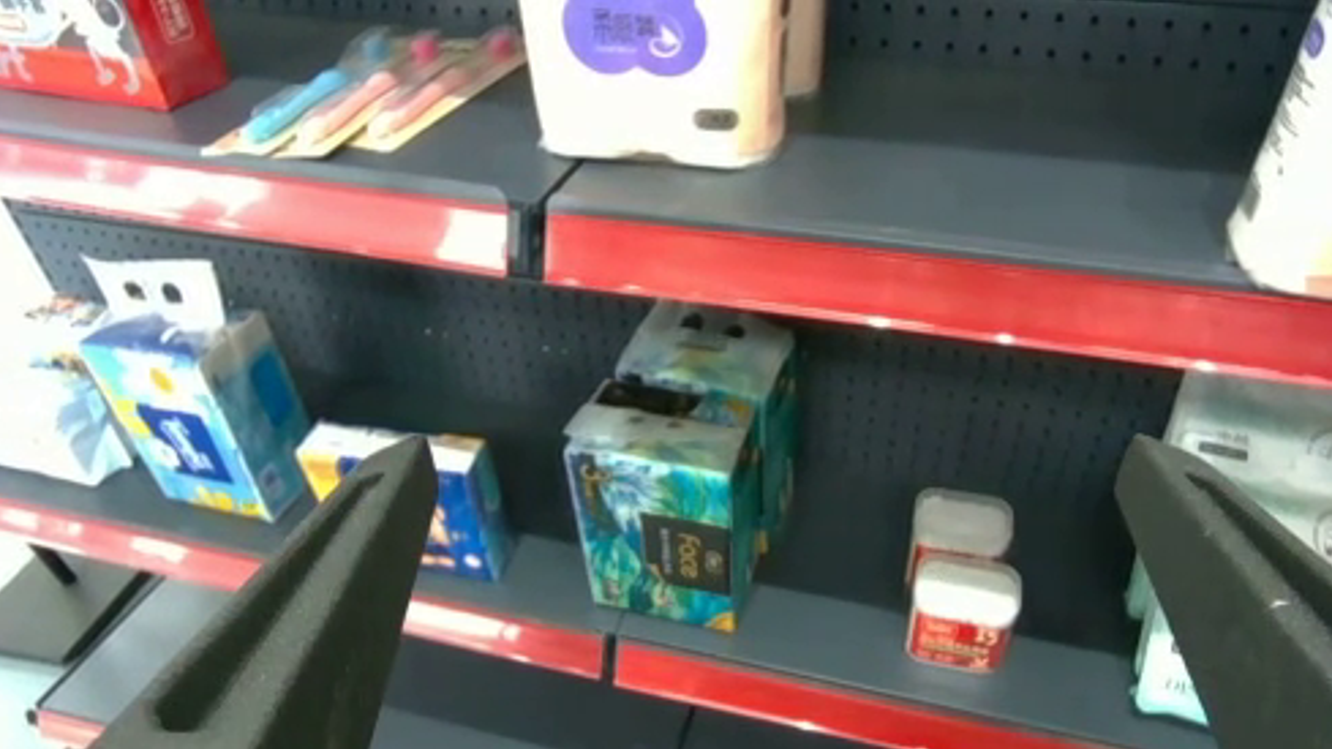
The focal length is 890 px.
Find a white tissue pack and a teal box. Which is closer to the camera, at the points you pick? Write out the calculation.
White tissue pack: pixel (652, 66), depth: about 50.9 cm
Teal box: pixel (657, 442), depth: about 66.2 cm
Compare the depths: 50.9 < 66.2
Answer: white tissue pack
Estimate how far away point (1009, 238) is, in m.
0.46
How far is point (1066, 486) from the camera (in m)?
0.85
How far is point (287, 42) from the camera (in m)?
0.72
